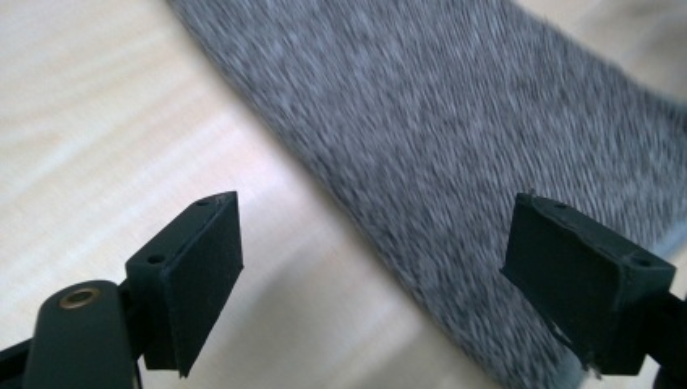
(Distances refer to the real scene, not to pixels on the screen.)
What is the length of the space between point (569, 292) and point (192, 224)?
0.080 m

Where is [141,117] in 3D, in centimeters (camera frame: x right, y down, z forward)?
(-8.2, -3.1, 14.2)

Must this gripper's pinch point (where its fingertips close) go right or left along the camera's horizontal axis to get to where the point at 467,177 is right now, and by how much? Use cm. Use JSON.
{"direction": "right", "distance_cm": 3.7}

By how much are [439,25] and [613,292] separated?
5.39 inches

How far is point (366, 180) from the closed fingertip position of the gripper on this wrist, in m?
0.022

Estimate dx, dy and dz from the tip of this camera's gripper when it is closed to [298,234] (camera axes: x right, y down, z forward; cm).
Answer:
(-2.5, 0.6, 0.9)

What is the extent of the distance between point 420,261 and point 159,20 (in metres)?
0.162

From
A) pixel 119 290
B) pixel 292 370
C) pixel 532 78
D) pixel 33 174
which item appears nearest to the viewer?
pixel 119 290

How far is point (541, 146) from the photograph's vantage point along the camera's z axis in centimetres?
13.8

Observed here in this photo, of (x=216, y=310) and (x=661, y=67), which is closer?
(x=216, y=310)

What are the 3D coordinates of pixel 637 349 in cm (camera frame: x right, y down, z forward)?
(5.4, 2.8, 6.4)

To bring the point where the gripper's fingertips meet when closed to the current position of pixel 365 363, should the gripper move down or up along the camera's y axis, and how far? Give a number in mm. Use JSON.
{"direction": "down", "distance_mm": 44}

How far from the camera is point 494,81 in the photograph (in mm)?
150

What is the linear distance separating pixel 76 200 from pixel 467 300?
140 mm

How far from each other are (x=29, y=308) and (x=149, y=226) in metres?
0.041

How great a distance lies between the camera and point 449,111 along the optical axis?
143 millimetres

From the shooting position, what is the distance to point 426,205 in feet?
0.416

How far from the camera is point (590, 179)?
0.125 m

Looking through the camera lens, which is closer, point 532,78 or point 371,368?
point 371,368

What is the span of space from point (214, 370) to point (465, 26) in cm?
17.1

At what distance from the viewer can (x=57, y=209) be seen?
0.124m

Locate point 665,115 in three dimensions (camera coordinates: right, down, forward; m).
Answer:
(0.127, -0.031, 0.138)

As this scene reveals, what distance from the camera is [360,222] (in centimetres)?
12.4

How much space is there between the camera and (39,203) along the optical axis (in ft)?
0.408

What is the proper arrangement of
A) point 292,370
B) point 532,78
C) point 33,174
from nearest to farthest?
1. point 292,370
2. point 33,174
3. point 532,78

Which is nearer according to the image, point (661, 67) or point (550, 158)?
point (550, 158)

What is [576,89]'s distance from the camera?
0.149 m
